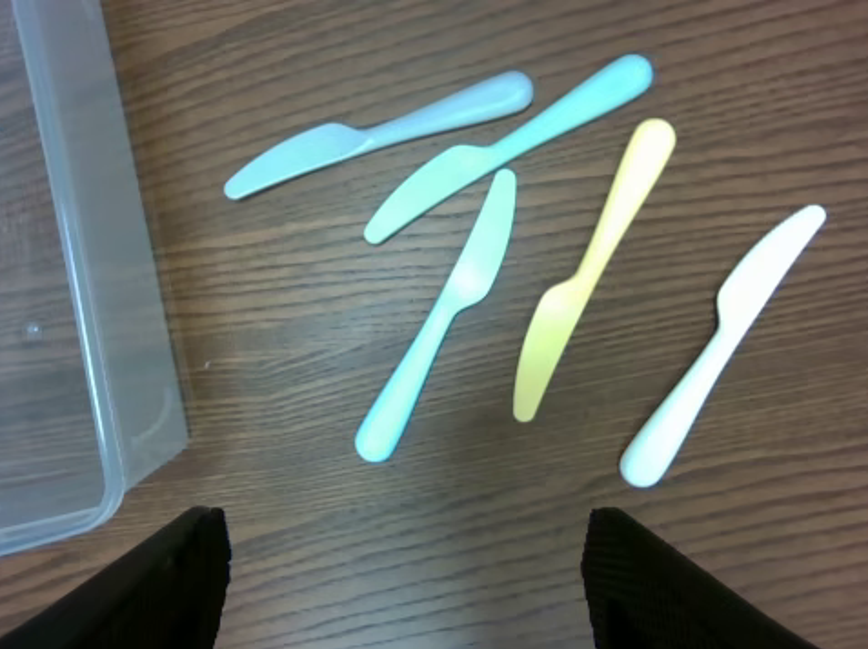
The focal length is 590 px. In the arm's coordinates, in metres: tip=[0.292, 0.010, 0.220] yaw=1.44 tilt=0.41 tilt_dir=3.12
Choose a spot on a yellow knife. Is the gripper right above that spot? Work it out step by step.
Yellow knife: at (652, 142)
Where the gripper would land: (417, 380)
Gap right in the image: about 0.122 m
Gap up in the image: about 0.127 m
Image right, in the arm's axes = (cos(yaw), sin(yaw)) = (cos(1.44), sin(1.44)) = (0.130, 0.991)
Image up, in the arm's axes = (-sin(yaw), cos(yaw)) = (-0.991, 0.130)
Move = gap right * image right + gap up * image up = 0.122 * (0.130, 0.991) + 0.127 * (-0.991, 0.130) = (-0.110, 0.137) m
Goal = tip + move = (0.292, 0.010) + (-0.110, 0.137) = (0.182, 0.147) m
Distance to move = sqrt((-0.110)^2 + 0.137^2) = 0.176 m
Lined up (within 0.02 m)? 0.176 >= 0.02, so no
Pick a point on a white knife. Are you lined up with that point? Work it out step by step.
White knife: at (750, 284)
Where the gripper would land: (417, 380)
Gap right in the image: about 0.174 m
Gap up in the image: about 0.053 m
Image right, in the arm's axes = (cos(yaw), sin(yaw)) = (cos(1.44), sin(1.44)) = (0.130, 0.991)
Image up, in the arm's axes = (-sin(yaw), cos(yaw)) = (-0.991, 0.130)
Move = gap right * image right + gap up * image up = 0.174 * (0.130, 0.991) + 0.053 * (-0.991, 0.130) = (-0.030, 0.179) m
Goal = tip + move = (0.292, 0.010) + (-0.030, 0.179) = (0.262, 0.189) m
Distance to move = sqrt((-0.030)^2 + 0.179^2) = 0.181 m
Lined up (within 0.02 m)? 0.181 >= 0.02, so no
